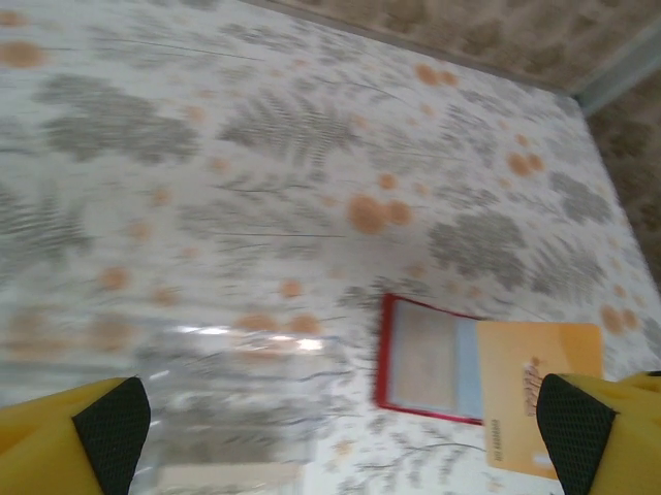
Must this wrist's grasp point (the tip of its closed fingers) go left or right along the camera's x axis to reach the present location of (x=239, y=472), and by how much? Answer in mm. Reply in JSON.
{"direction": "left", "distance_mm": 57}

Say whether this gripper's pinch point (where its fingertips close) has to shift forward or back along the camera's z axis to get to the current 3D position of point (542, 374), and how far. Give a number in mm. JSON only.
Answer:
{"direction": "forward", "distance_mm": 99}

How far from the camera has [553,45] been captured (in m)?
0.65

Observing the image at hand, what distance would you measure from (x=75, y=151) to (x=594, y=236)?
64.1 centimetres

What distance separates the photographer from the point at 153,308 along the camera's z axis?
302mm

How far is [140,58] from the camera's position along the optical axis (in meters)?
0.38

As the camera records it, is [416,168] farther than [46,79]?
Yes

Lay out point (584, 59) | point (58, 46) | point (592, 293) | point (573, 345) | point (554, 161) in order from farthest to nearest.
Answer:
point (584, 59) → point (554, 161) → point (592, 293) → point (58, 46) → point (573, 345)

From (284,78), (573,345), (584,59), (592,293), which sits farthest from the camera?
(584,59)

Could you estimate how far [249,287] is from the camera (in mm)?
339

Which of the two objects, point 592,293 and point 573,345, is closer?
point 573,345

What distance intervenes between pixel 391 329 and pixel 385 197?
0.15m

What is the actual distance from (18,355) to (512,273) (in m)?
0.47

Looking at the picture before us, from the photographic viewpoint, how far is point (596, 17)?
60.7 centimetres

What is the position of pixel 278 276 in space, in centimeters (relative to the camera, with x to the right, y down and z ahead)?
(-4.9, 2.5, 35.3)

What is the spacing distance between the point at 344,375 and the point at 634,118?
71.0cm

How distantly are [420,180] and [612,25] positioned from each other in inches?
18.08

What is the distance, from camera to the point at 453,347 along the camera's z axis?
387 mm

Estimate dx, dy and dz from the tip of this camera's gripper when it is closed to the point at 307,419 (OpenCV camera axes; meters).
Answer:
(-0.023, 0.101, 0.223)

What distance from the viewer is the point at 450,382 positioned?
371 mm

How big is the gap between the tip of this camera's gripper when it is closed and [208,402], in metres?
0.23

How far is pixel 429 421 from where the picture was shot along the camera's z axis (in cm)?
35.9

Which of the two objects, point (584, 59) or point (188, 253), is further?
point (584, 59)

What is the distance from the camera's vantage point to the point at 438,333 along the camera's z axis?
0.39 m

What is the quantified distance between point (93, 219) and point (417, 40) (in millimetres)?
518

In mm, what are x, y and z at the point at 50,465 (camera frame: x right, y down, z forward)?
(-46, 35, 64)

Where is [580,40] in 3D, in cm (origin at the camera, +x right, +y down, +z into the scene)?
(40.1, -33.8, 64.7)
